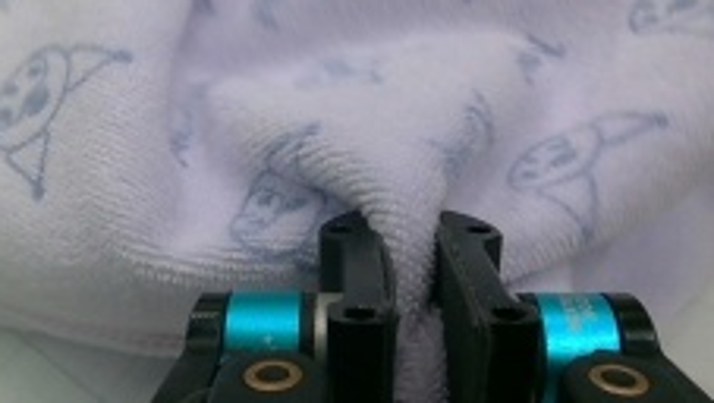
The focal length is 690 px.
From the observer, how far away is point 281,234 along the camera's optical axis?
0.110 metres

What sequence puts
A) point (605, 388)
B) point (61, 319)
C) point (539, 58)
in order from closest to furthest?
point (605, 388) → point (61, 319) → point (539, 58)

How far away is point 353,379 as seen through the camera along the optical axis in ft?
0.261

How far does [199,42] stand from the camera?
15.0cm

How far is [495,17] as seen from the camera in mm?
157

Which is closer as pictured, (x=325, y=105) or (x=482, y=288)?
(x=482, y=288)

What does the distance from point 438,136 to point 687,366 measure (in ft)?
0.285

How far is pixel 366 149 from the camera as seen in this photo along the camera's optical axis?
4.27 inches

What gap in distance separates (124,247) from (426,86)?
63 mm

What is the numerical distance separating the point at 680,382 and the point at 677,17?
9.1 centimetres

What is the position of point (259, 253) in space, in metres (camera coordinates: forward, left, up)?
(0.108, 0.016, -0.008)

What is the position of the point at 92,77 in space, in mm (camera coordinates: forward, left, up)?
(129, 50, 23)

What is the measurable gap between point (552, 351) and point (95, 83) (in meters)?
0.095

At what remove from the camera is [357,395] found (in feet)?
0.262

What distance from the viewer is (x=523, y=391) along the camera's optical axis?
0.079m

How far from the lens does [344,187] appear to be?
0.107 metres

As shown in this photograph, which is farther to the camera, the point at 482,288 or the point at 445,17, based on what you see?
the point at 445,17

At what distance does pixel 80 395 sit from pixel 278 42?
0.089m

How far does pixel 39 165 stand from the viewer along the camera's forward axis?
12.0 centimetres

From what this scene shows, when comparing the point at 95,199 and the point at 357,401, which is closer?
the point at 357,401

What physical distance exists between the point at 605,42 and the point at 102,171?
0.105m

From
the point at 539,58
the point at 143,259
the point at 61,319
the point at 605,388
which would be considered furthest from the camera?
the point at 539,58

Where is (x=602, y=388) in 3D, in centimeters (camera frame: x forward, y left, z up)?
(7.0, -2.5, -1.9)
